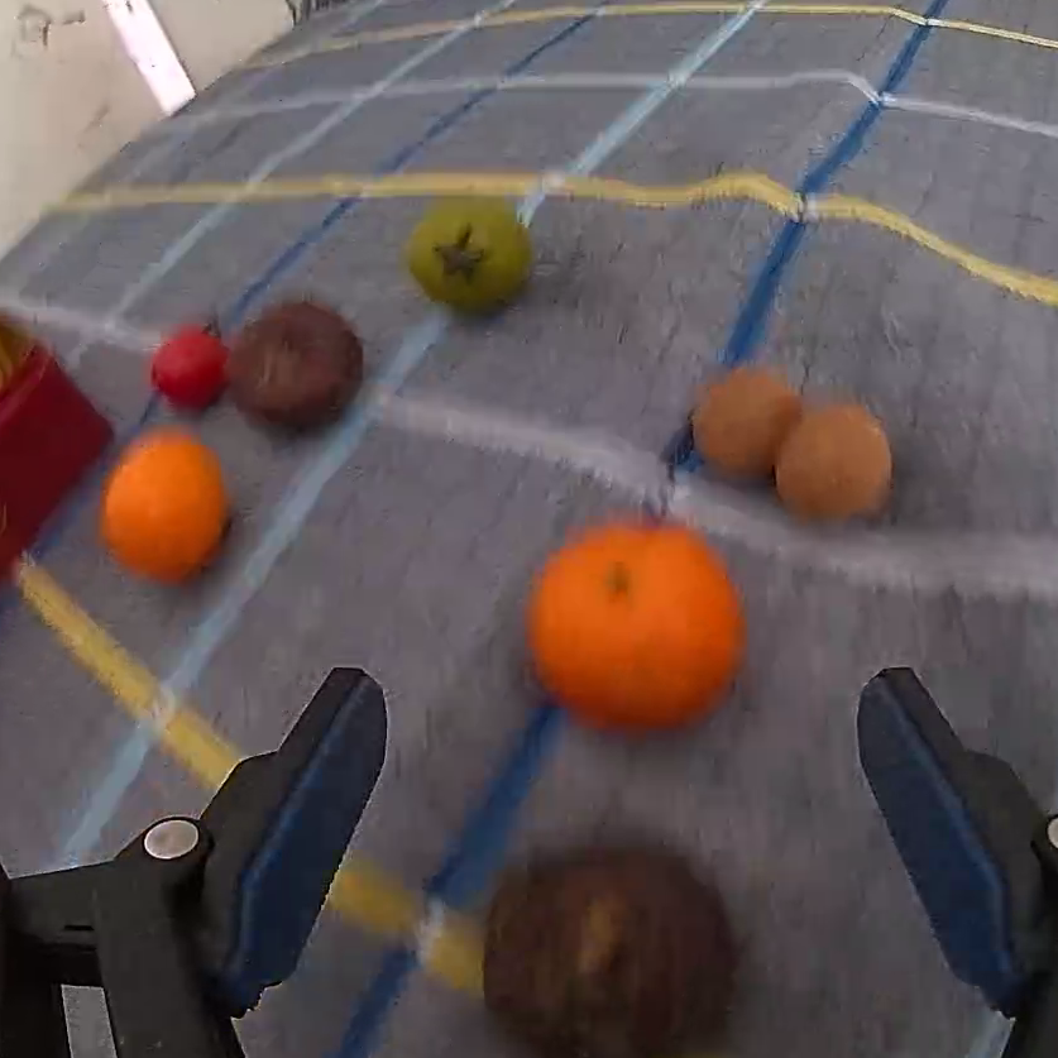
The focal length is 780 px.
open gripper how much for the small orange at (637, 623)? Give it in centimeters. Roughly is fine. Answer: 4 cm
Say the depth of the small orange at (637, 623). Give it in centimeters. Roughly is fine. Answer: 13 cm
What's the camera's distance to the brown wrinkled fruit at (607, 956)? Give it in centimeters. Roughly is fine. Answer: 10 cm
